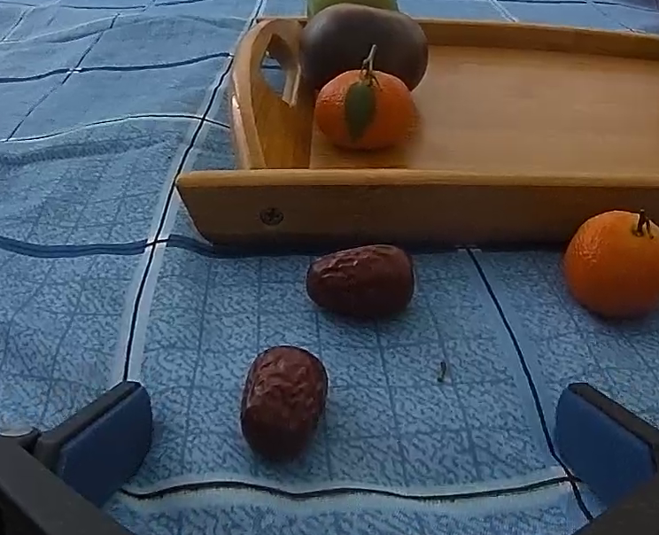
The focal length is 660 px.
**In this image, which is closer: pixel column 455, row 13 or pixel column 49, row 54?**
pixel column 49, row 54

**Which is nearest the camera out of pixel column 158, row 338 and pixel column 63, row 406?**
pixel column 63, row 406

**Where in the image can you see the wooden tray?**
column 548, row 117

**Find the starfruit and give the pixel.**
This image doesn't seem to have a starfruit in it.

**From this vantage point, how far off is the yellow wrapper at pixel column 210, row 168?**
There isn't a yellow wrapper in this view.

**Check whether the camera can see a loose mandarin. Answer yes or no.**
yes

